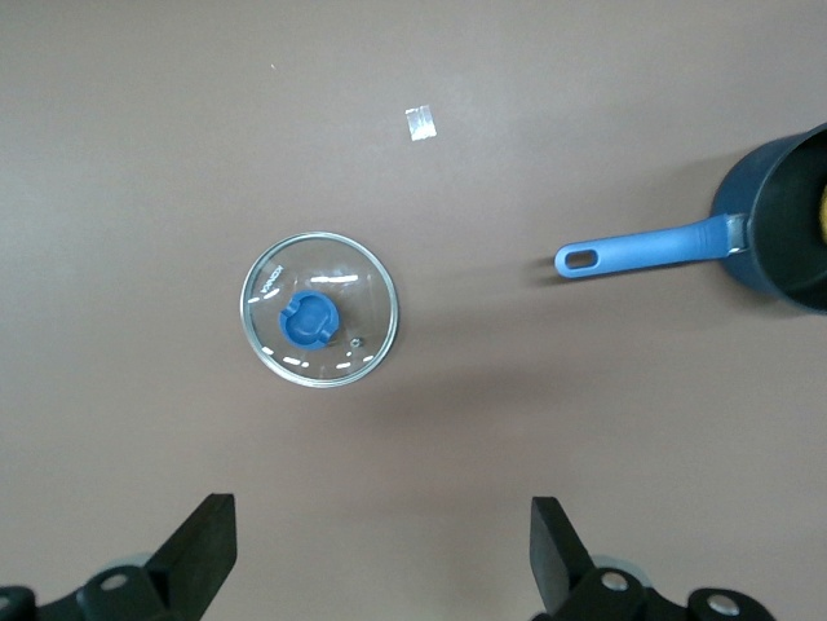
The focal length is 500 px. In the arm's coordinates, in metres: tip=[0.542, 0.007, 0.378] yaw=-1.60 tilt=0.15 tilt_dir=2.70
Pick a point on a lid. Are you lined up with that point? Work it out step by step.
Lid: pixel (319, 304)
Spot straight below the gripper: (429, 292)
Offset right in the picture ≈ -0.109 m
Offset up in the picture ≈ -0.003 m
Picture right, in the arm's axes = (cos(yaw), sin(yaw)) = (cos(-1.60), sin(-1.60)) = (-0.029, -1.000)
Picture up, in the arm's axes = (-sin(yaw), cos(yaw)) = (1.000, -0.029)
Move = offset right × picture right + offset up × picture up = -0.109 × (-0.029, -1.000) + (-0.003) × (1.000, -0.029) = (0.000, 0.109) m
Goal = tip + move = (0.542, 0.007) + (0.000, 0.109) = (0.542, 0.116) m
Length of the move = √(0.000² + 0.109²) = 0.109 m
Lined up (within 0.02 m)? 0.109 ≥ 0.02, so no
